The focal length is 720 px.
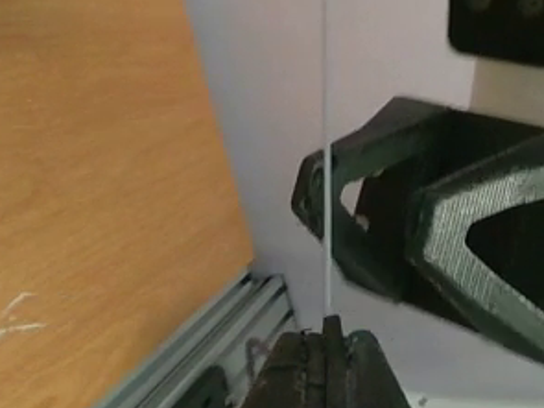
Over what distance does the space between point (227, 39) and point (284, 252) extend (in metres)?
0.248

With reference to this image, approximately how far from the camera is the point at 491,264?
21.7 centimetres

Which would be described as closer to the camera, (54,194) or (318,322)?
(54,194)

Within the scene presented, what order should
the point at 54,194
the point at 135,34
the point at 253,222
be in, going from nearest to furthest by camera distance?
the point at 54,194 → the point at 135,34 → the point at 253,222

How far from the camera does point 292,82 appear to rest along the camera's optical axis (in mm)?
779

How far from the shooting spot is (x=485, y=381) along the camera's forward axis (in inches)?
31.75

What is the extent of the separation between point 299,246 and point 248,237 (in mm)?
71

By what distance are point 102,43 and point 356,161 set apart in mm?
447

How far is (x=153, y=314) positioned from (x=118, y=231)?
0.244ft

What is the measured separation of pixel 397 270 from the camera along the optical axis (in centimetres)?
22.9

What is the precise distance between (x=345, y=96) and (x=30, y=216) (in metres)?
0.395

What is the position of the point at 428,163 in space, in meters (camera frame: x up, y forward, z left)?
(0.013, 0.229, -0.050)

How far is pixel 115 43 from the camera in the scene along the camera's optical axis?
61.0 centimetres

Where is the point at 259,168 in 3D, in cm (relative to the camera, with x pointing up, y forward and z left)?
(4.0, 81.3, 1.4)

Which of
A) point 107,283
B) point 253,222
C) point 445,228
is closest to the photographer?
point 445,228

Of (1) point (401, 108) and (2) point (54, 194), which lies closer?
(1) point (401, 108)

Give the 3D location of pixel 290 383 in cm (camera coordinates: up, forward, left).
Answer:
(-1.9, 7.9, -0.2)

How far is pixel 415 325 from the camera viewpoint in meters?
0.814

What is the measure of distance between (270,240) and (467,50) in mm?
612

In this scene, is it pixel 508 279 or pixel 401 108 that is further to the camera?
pixel 401 108

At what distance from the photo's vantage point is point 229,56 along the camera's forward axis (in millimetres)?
791

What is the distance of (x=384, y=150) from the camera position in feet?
0.667

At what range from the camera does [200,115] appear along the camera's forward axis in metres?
0.736
